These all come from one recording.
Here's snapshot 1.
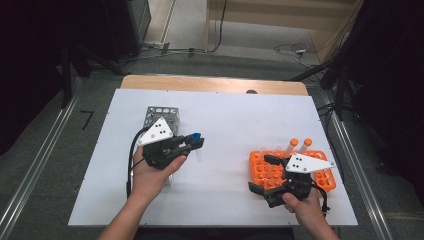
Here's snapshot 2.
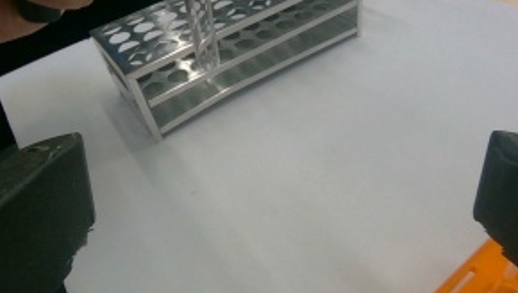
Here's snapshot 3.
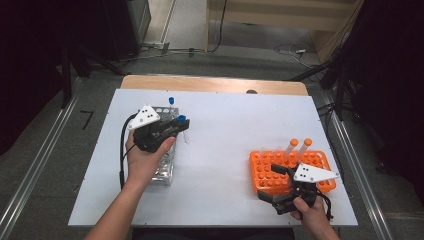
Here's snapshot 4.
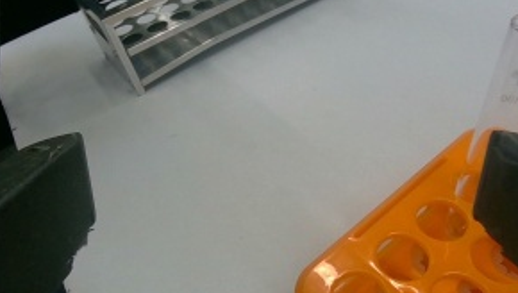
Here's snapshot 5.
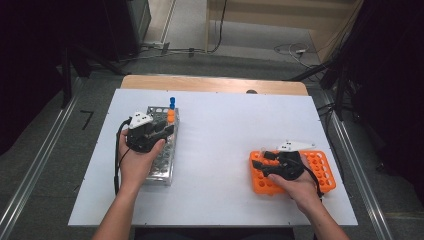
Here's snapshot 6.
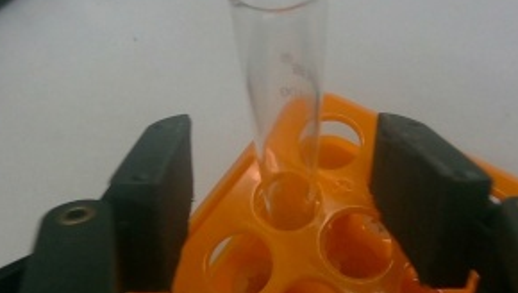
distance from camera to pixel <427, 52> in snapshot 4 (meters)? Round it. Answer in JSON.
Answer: {"value_m": 0.30}
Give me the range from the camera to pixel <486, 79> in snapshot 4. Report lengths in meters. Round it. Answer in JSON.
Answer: {"value_m": 0.27}
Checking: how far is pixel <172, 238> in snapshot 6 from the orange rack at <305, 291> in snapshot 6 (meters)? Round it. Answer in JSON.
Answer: {"value_m": 0.04}
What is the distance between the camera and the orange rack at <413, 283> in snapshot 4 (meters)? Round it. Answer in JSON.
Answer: {"value_m": 0.13}
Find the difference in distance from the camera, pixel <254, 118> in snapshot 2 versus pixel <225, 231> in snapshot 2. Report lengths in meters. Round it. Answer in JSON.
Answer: {"value_m": 0.08}
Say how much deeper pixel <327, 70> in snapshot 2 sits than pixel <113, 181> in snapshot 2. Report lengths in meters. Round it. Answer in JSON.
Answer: {"value_m": 0.06}
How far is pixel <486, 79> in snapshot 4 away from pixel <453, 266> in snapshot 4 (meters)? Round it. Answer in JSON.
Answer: {"value_m": 0.19}
